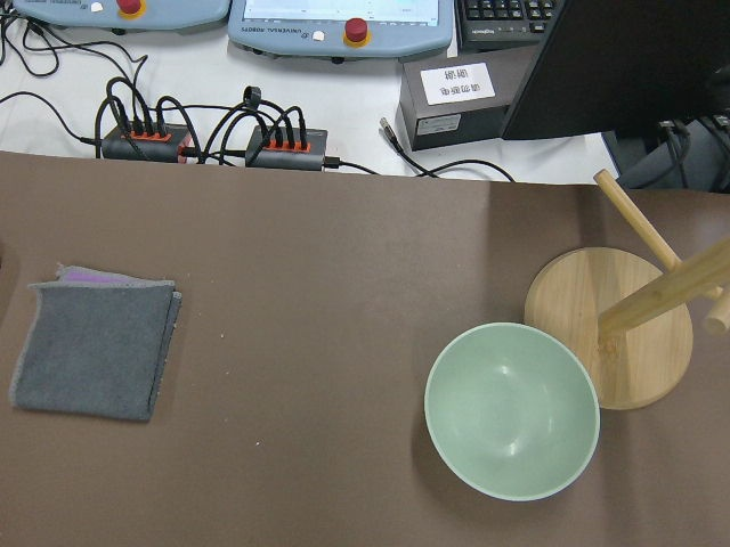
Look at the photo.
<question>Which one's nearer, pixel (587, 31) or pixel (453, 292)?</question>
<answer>Between pixel (587, 31) and pixel (453, 292), the one more in the foreground is pixel (587, 31).</answer>
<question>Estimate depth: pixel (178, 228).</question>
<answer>Pixel (178, 228) lies at roughly 0.520 m from the camera.</answer>
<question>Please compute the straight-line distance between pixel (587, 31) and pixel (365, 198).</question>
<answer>From pixel (587, 31) to pixel (365, 198) it is 0.241 m.</answer>
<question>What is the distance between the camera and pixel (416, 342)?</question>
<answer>The camera sees pixel (416, 342) at a depth of 0.482 m.</answer>
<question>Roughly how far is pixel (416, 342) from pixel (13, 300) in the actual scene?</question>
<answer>Pixel (416, 342) and pixel (13, 300) are 0.380 m apart.</answer>
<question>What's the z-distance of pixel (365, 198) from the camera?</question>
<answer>Pixel (365, 198) has a depth from the camera of 0.532 m.</answer>
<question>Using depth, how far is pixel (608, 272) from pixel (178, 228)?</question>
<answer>Between pixel (608, 272) and pixel (178, 228), the distance is 0.415 m.</answer>
